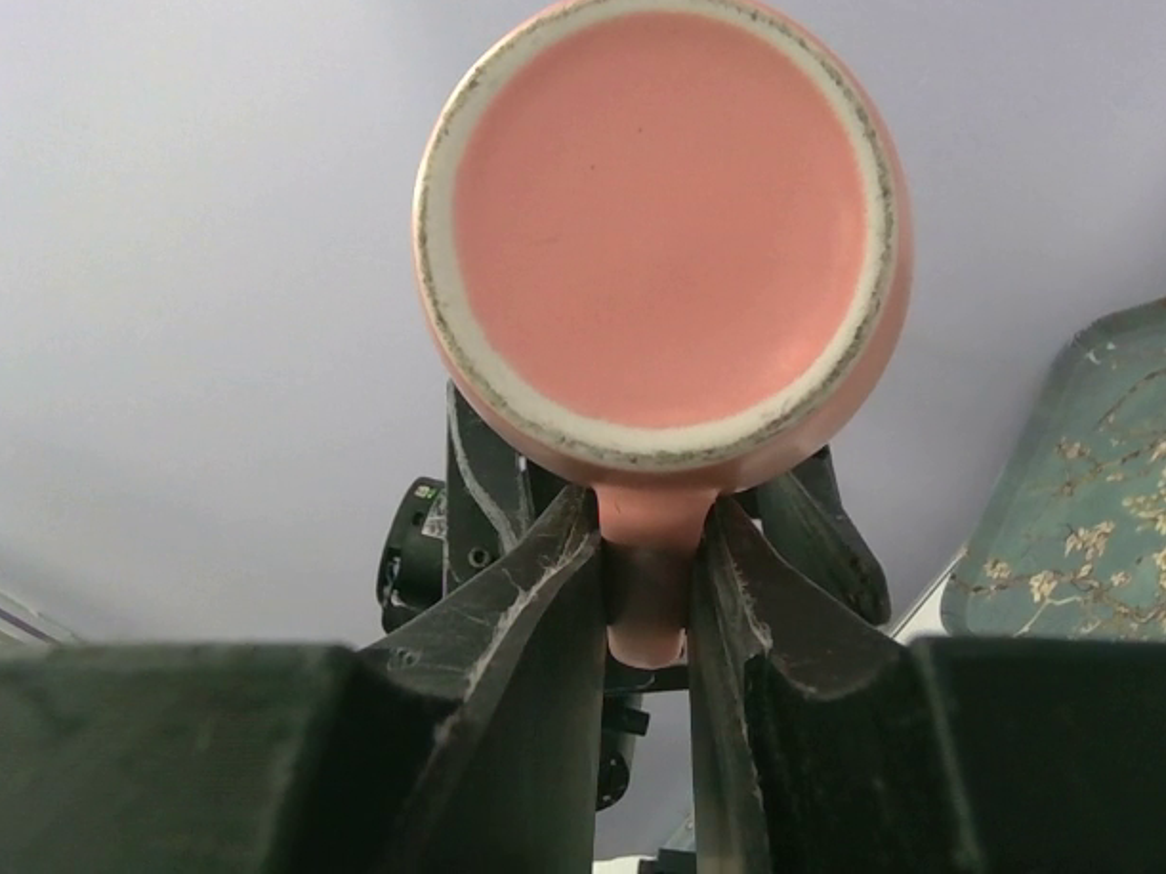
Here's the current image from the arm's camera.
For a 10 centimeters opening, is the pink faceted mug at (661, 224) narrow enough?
Yes

